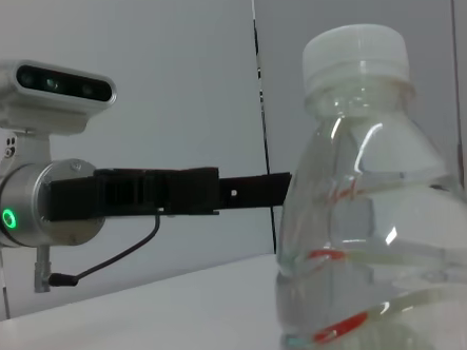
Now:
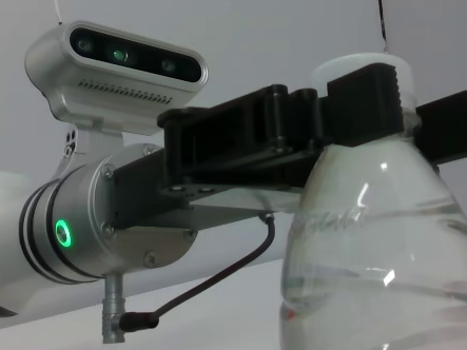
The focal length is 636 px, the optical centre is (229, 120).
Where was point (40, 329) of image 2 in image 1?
out of view
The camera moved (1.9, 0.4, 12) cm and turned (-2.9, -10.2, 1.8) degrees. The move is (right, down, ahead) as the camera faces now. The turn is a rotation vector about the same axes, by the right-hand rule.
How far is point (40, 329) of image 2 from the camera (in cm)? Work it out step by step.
Match in image 1: out of view, so can't triangulate
Estimated depth ≈ 73.6 cm
